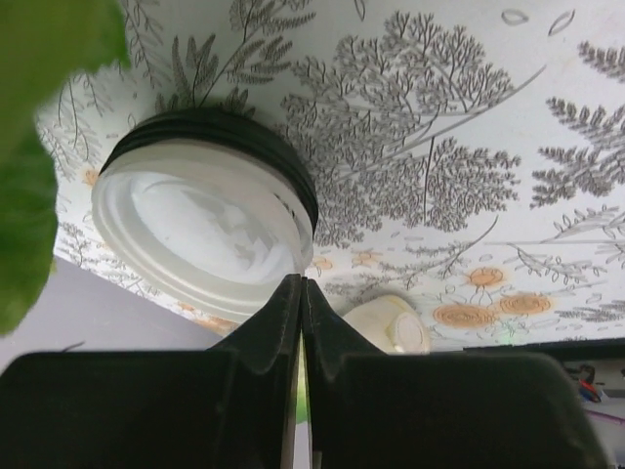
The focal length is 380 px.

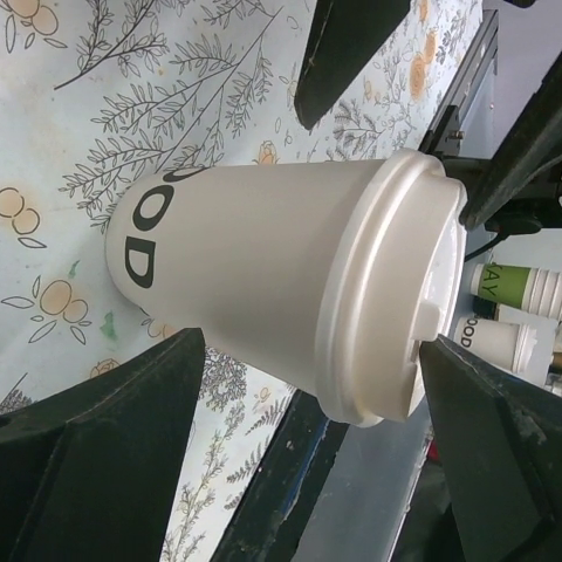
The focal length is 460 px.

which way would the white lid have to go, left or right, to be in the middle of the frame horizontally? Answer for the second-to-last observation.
Right
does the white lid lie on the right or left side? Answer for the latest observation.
Right
